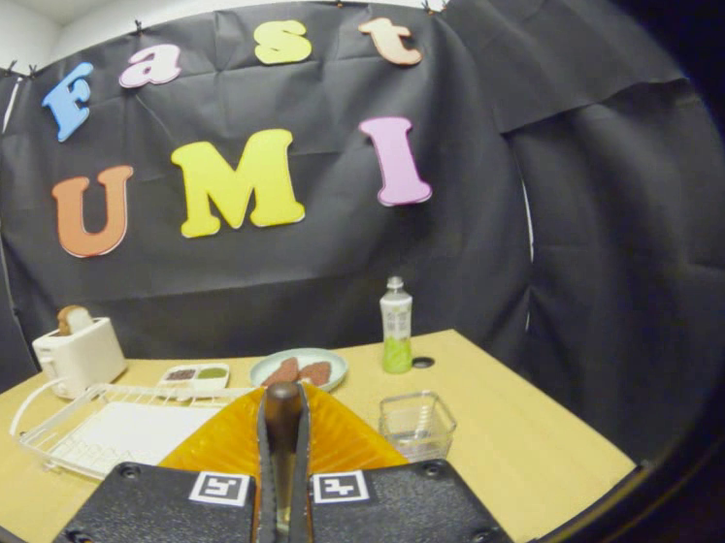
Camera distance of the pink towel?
Pink towel not found.
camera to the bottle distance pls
About 58.4 cm.
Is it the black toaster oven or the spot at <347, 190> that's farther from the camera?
Not in the image.
